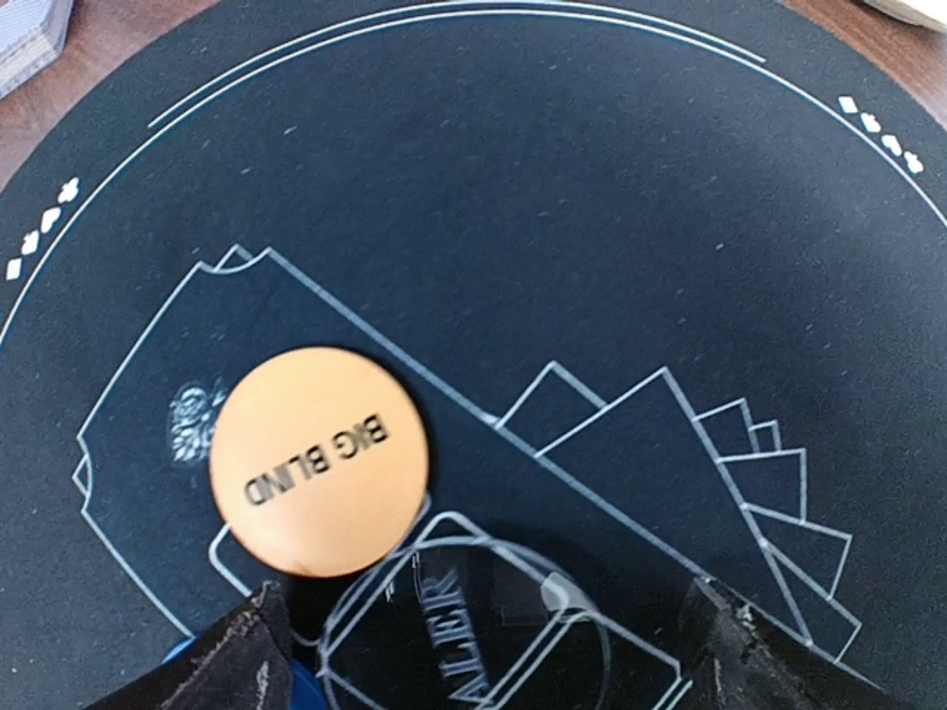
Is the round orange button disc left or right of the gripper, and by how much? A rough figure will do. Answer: 35 mm to the left
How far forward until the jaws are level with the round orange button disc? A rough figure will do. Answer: ~21 mm
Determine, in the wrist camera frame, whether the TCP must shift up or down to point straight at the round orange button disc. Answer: Up
